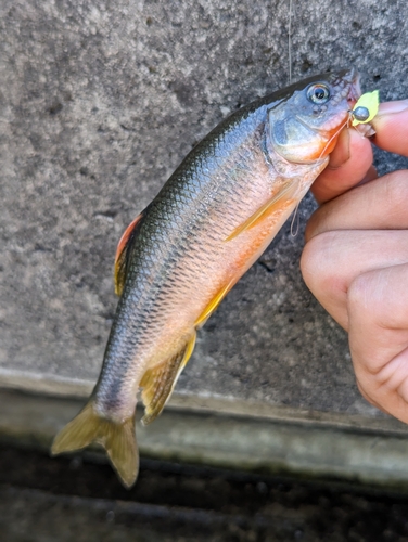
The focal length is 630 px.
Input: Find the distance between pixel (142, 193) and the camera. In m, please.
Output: Approximately 0.236 m
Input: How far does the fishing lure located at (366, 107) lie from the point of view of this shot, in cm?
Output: Approximately 17.4 cm
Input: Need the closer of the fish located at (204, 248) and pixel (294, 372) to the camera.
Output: The fish located at (204, 248)
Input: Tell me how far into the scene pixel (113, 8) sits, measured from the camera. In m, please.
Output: Approximately 0.211 m
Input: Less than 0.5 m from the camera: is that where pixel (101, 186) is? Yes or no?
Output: Yes
